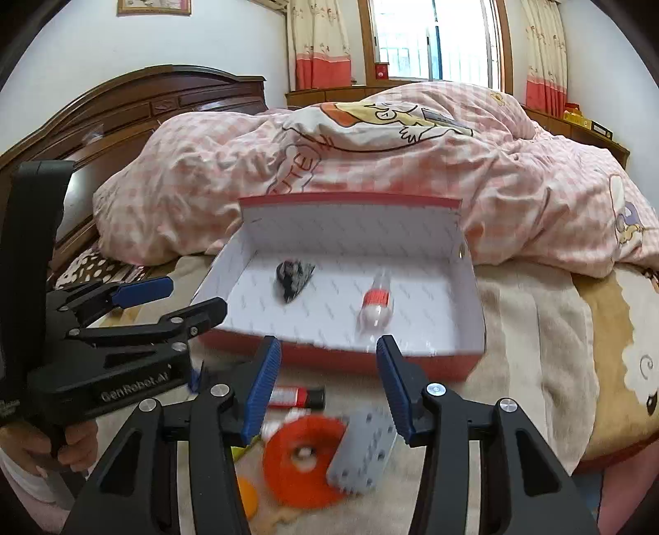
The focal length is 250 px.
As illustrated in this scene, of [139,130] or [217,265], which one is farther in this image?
[139,130]

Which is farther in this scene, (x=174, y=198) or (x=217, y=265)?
(x=174, y=198)

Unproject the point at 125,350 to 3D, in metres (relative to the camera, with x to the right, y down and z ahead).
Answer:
(-0.090, 0.032, 0.081)

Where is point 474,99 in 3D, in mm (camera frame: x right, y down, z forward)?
(352, -431, 427)

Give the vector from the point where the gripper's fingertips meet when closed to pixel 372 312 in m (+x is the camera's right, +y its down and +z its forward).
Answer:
(0.038, -0.004, 0.100)

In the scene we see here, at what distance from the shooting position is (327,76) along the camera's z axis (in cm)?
192.5

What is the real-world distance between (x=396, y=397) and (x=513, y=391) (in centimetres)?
18.4

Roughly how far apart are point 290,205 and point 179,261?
9.42 inches

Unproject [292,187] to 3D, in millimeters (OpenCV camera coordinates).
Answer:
(-55, -132, 356)

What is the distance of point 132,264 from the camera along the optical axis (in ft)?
1.334

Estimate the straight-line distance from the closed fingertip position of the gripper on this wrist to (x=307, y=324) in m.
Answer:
0.135

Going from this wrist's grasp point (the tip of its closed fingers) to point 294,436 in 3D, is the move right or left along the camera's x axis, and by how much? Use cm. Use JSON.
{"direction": "left", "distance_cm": 2.4}

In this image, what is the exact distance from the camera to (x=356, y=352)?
18.3 cm

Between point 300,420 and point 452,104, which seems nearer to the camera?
point 300,420

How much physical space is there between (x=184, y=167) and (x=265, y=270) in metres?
0.225

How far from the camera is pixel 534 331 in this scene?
0.210m

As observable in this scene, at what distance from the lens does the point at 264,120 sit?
0.438m

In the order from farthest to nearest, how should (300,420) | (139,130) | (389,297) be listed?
1. (139,130)
2. (389,297)
3. (300,420)

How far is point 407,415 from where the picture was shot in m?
0.069

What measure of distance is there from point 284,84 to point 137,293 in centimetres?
266.0

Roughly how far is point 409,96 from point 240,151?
1.308ft

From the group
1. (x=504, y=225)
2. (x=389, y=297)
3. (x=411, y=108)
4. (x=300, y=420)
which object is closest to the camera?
(x=300, y=420)

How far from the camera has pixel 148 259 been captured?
386mm

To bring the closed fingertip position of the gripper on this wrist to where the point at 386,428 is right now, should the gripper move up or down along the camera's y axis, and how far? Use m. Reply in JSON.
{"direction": "down", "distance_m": 0.077}

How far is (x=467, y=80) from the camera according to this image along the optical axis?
71.82 inches

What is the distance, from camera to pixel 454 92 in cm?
43.0

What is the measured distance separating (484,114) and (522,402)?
60.4 cm
